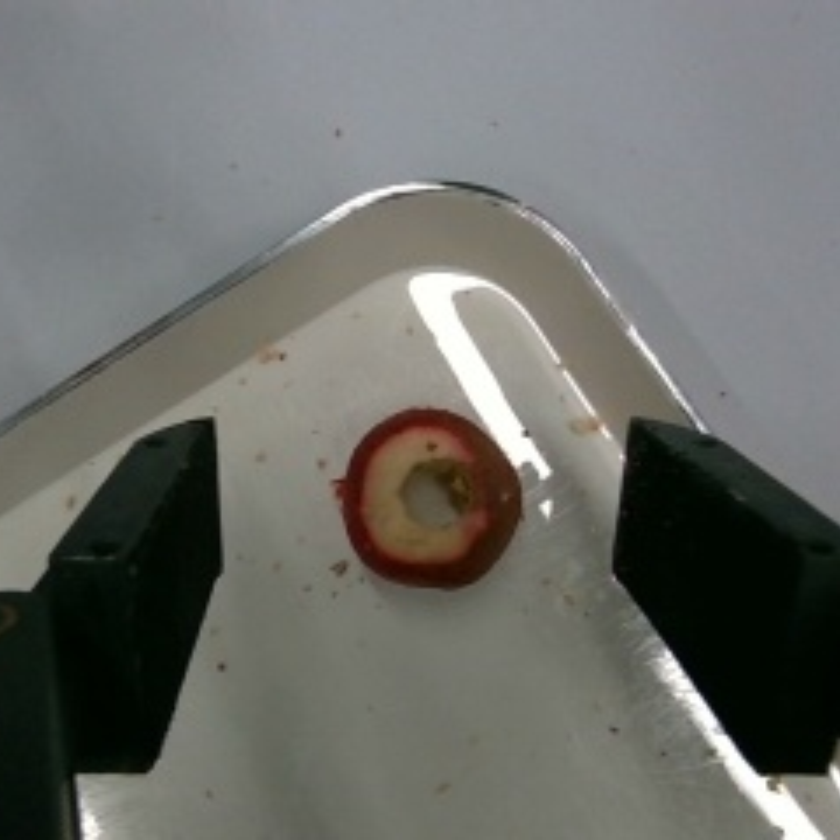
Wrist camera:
(1) For my lab report, what is the width of the cored fruit at column 432, row 498?
A) 2.8 centimetres
B) 1.5 centimetres
C) 0.4 centimetres
D) 0.8 centimetres
Solution: A)
(2) Please tell me the depth of the shallow white tray as seen from the camera.
A) 33.3 centimetres
B) 13.0 centimetres
C) 20.8 centimetres
Solution: B)
